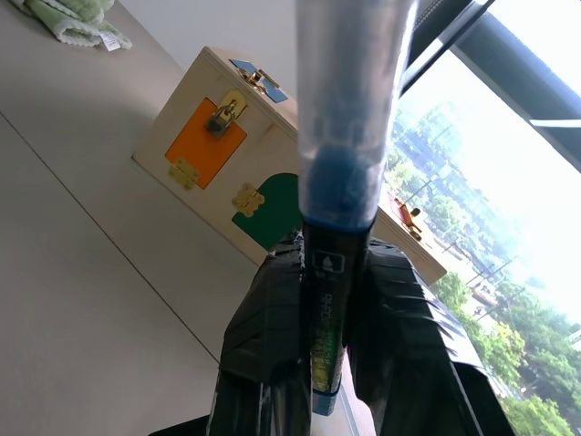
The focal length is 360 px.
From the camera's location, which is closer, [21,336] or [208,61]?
[21,336]

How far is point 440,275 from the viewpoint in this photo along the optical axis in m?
0.326

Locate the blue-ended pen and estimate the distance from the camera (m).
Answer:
(340, 192), 0.057 m

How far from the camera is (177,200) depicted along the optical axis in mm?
347

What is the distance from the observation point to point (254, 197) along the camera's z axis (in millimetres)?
319

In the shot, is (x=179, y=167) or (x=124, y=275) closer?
(x=124, y=275)

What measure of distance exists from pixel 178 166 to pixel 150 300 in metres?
0.129

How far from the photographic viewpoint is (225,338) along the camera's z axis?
0.062 meters

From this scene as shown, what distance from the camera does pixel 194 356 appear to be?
23.1 centimetres

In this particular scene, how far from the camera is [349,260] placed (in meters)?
0.063

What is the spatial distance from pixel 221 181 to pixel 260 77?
0.108 m

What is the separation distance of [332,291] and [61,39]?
0.456 metres

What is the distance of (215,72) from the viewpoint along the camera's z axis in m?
0.292

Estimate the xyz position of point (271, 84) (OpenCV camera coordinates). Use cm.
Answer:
(-1.9, -13.2, 35.4)

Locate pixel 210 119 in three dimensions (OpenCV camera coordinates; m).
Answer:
(-0.068, -0.084, 0.302)

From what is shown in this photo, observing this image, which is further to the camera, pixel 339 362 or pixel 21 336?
pixel 21 336

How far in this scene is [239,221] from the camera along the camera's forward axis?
0.328 meters

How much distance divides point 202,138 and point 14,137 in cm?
13.9
